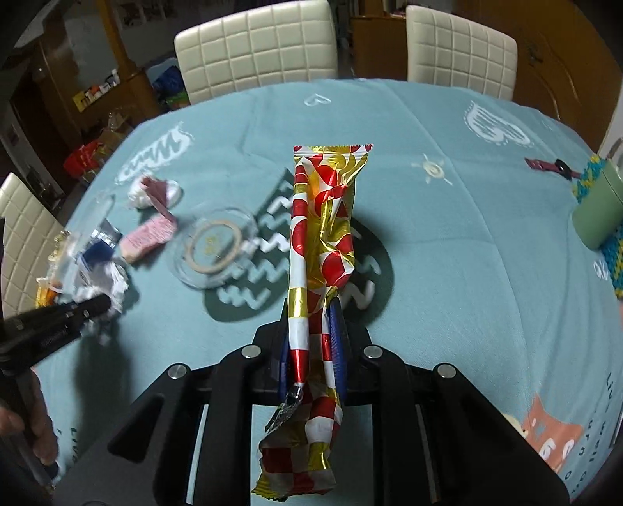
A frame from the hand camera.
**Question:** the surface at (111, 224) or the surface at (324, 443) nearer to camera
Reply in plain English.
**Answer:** The surface at (324, 443) is closer to the camera.

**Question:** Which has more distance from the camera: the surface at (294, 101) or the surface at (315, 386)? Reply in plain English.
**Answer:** I'd go with the surface at (294, 101).

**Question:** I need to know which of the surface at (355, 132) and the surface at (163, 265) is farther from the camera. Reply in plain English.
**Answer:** The surface at (355, 132) is further away.

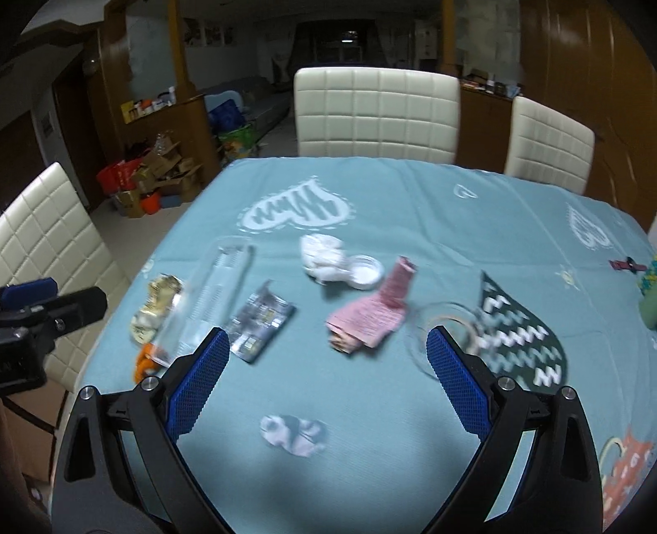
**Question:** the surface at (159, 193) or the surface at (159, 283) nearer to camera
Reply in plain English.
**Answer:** The surface at (159, 283) is closer to the camera.

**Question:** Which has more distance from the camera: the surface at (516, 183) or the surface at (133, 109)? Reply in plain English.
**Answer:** I'd go with the surface at (133, 109).

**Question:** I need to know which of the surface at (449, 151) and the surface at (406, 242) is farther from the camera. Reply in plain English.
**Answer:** The surface at (449, 151) is further away.

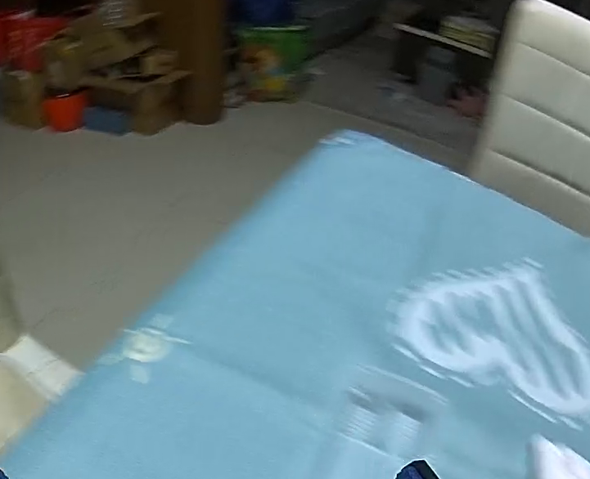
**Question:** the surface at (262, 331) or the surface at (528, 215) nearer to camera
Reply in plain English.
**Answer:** The surface at (262, 331) is closer to the camera.

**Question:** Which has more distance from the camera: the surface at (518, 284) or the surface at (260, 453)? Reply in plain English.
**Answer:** I'd go with the surface at (518, 284).

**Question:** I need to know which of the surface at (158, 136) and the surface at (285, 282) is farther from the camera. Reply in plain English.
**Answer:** The surface at (158, 136) is further away.

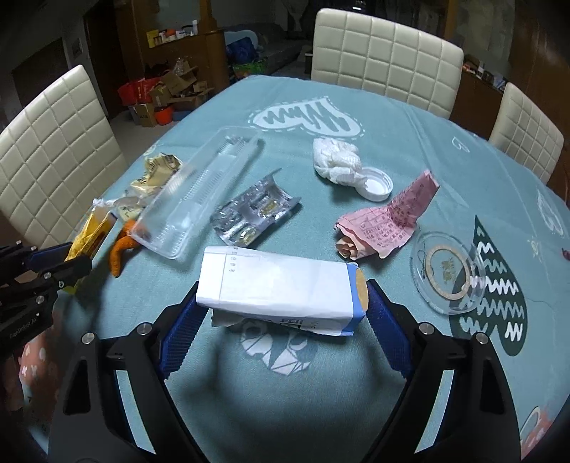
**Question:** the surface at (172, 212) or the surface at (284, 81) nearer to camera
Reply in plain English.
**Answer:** The surface at (172, 212) is closer to the camera.

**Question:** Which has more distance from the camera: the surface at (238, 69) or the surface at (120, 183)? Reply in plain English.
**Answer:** I'd go with the surface at (238, 69).

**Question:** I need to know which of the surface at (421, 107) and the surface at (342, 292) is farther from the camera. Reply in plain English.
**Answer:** The surface at (421, 107) is further away.

